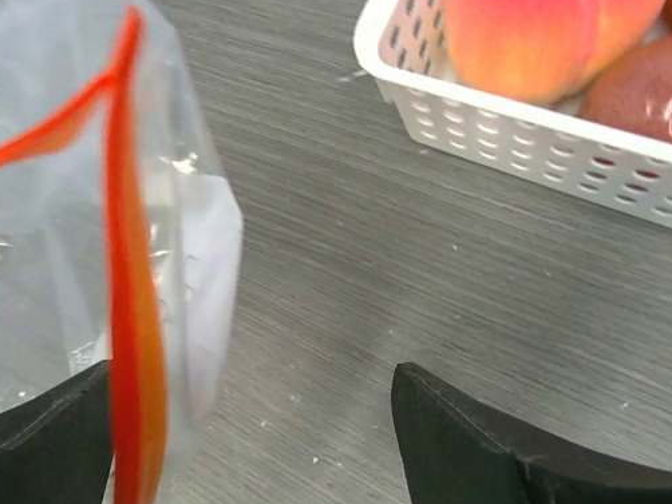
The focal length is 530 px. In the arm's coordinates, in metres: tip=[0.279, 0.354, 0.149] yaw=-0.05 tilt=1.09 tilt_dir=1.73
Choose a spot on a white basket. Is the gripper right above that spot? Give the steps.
White basket: pixel (640, 177)
Spot straight below the gripper: (356, 388)
Offset right in the image: about 0.120 m
Offset up in the image: about 0.074 m
Image right, in the arm's axes = (cos(yaw), sin(yaw)) = (cos(-0.05), sin(-0.05)) = (0.999, -0.050)
Image up, in the arm's axes = (-sin(yaw), cos(yaw)) = (0.050, 0.999)
Move = offset right * image right + offset up * image up = 0.120 * (0.999, -0.050) + 0.074 * (0.050, 0.999) = (0.124, 0.068) m
Target = tip + move = (0.279, 0.354) + (0.124, 0.068) = (0.403, 0.422) m
Length of the move = sqrt(0.124^2 + 0.068^2) = 0.141 m
Lined up (within 0.02 m)? 0.141 >= 0.02, so no
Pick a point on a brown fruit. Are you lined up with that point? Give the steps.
Brown fruit: pixel (647, 94)
Spot straight below the gripper: (356, 388)
Offset right in the image: about 0.124 m
Offset up in the image: about 0.103 m
Image right, in the arm's axes = (cos(yaw), sin(yaw)) = (cos(-0.05), sin(-0.05)) = (0.999, -0.050)
Image up, in the arm's axes = (-sin(yaw), cos(yaw)) = (0.050, 0.999)
Move = offset right * image right + offset up * image up = 0.124 * (0.999, -0.050) + 0.103 * (0.050, 0.999) = (0.129, 0.097) m
Target = tip + move = (0.279, 0.354) + (0.129, 0.097) = (0.408, 0.451) m
Length of the move = sqrt(0.129^2 + 0.097^2) = 0.161 m
Lined up (within 0.02 m)? 0.161 >= 0.02, so no
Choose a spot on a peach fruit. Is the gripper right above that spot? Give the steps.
Peach fruit: pixel (528, 43)
Spot straight below the gripper: (356, 388)
Offset right in the image: about 0.086 m
Offset up in the image: about 0.128 m
Image right, in the arm's axes = (cos(yaw), sin(yaw)) = (cos(-0.05), sin(-0.05)) = (0.999, -0.050)
Image up, in the arm's axes = (-sin(yaw), cos(yaw)) = (0.050, 0.999)
Move = offset right * image right + offset up * image up = 0.086 * (0.999, -0.050) + 0.128 * (0.050, 0.999) = (0.092, 0.124) m
Target = tip + move = (0.279, 0.354) + (0.092, 0.124) = (0.371, 0.478) m
Length of the move = sqrt(0.092^2 + 0.124^2) = 0.154 m
Lined up (within 0.02 m)? 0.154 >= 0.02, so no
